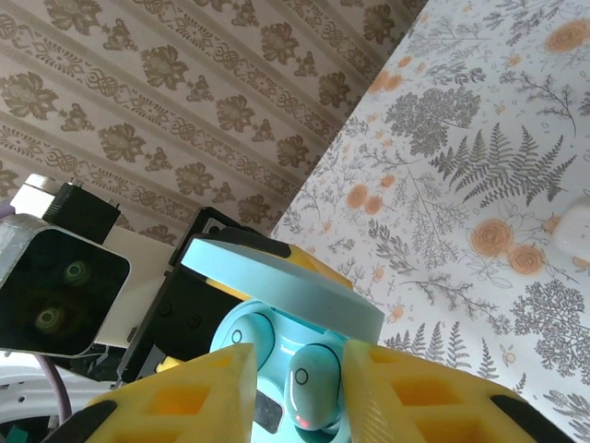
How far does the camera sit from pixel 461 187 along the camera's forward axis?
1.367ft

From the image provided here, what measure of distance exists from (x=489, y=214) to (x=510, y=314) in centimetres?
10.5

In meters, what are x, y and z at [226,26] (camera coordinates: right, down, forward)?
(-0.114, -0.312, 0.572)

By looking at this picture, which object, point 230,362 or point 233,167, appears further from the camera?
point 233,167

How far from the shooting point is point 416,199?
459 mm

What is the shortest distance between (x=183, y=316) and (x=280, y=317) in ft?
0.238

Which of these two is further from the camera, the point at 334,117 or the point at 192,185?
the point at 334,117

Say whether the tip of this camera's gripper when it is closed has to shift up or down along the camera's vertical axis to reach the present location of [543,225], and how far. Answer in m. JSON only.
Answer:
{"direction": "up", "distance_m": 0.031}

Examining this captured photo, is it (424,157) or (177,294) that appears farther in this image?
(424,157)

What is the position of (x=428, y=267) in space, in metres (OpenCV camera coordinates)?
(0.149, 0.052, 0.409)

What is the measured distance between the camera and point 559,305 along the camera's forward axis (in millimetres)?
300

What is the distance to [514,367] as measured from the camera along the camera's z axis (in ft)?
1.008

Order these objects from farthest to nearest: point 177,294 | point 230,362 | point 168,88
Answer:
1. point 168,88
2. point 177,294
3. point 230,362

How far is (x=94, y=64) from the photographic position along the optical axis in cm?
52.9

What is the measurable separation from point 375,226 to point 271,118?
30.7 centimetres

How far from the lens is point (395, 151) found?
1.708 ft

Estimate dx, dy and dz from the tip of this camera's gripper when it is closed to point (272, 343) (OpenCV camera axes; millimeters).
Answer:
(-9, 1, 14)

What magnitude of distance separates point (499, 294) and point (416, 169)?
0.199 metres

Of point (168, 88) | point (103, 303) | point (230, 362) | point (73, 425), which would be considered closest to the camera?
point (73, 425)

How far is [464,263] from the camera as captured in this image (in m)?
0.378

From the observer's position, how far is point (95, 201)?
140 mm

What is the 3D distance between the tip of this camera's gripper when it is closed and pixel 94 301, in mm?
89

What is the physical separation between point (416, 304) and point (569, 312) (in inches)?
5.62

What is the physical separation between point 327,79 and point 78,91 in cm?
41.7

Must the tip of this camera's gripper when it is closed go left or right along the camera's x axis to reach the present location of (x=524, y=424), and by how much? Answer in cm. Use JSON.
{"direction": "right", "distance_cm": 3.4}

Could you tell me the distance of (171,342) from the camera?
0.159m

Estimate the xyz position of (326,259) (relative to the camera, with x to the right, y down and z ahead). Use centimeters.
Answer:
(4.4, 5.8, 54.5)
